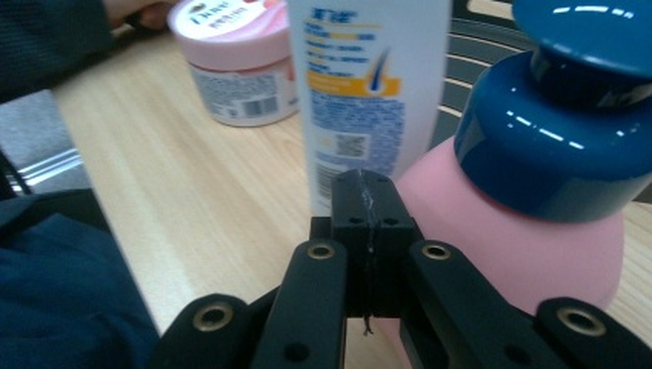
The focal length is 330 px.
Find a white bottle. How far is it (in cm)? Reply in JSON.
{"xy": [369, 43], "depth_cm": 10.9}
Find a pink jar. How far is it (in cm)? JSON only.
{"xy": [231, 34], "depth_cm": 21.3}
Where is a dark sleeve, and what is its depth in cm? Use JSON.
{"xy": [56, 31], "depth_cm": 28.2}
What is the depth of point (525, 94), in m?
0.07
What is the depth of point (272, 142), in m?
0.25
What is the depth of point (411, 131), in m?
0.14
